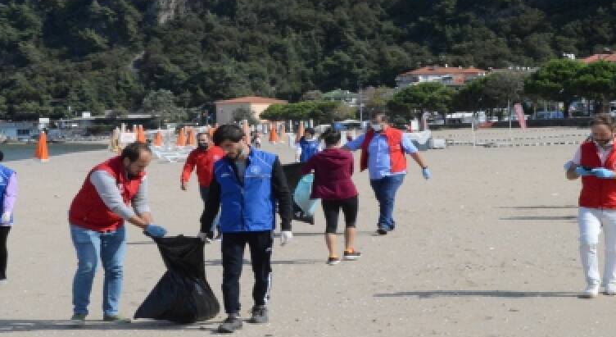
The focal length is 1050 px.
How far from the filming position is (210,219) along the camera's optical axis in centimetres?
733

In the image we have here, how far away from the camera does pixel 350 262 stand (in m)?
10.3

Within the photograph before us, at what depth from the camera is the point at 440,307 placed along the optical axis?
7838 mm

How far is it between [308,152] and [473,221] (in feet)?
13.3

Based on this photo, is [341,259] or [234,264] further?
[341,259]

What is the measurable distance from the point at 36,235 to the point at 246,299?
6.42 metres

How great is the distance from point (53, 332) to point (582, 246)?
4.03 m

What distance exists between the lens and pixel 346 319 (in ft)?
24.7

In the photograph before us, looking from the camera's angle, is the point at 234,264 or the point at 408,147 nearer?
the point at 234,264

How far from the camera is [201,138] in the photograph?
38.0 feet

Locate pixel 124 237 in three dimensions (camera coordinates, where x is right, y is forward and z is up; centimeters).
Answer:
(-135, 766, -51)

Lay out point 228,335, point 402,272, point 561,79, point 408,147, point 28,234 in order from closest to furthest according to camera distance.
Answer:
point 228,335 < point 402,272 < point 408,147 < point 28,234 < point 561,79

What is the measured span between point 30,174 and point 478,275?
2620 cm

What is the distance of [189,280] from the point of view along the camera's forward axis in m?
7.51

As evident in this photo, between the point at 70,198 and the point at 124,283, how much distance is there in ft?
40.7

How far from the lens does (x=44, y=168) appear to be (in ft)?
123

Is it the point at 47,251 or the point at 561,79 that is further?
the point at 561,79

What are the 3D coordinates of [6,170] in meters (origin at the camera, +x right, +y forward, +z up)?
(-2.71, 9.31, -0.02)

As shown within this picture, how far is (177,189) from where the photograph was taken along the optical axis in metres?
22.6

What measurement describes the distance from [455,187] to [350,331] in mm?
13313

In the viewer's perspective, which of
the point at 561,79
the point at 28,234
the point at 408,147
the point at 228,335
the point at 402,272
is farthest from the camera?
the point at 561,79

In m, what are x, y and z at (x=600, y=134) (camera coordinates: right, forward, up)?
(2.21, 8.02, 0.26)

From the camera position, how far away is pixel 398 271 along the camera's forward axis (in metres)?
9.68
